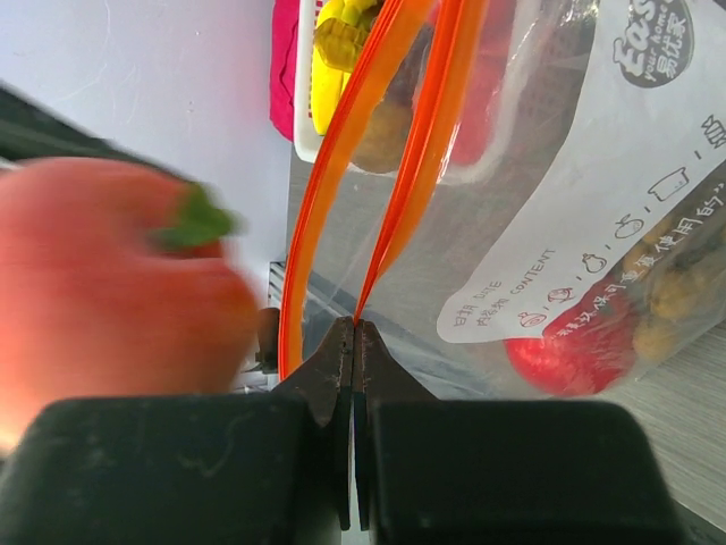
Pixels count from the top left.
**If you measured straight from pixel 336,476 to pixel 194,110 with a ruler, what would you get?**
860 millimeters

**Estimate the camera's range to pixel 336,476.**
64 millimeters

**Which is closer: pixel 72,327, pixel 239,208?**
pixel 72,327

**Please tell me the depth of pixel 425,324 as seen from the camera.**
505 millimeters

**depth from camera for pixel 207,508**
30 millimeters

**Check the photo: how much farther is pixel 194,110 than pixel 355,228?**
159 millimeters

